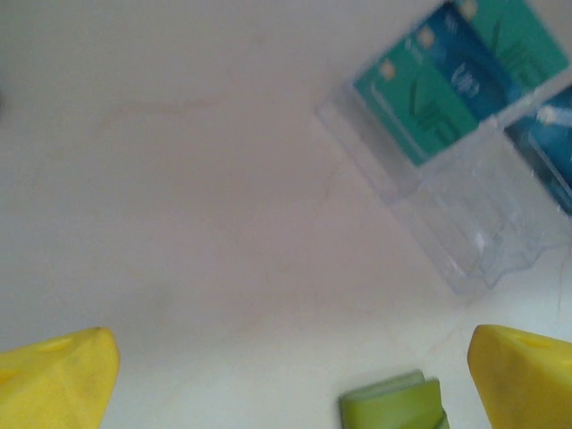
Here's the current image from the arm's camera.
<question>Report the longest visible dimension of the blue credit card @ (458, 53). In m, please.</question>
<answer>About 0.084 meters.</answer>
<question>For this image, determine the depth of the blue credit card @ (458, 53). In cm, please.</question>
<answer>Around 24.6 centimeters.</answer>
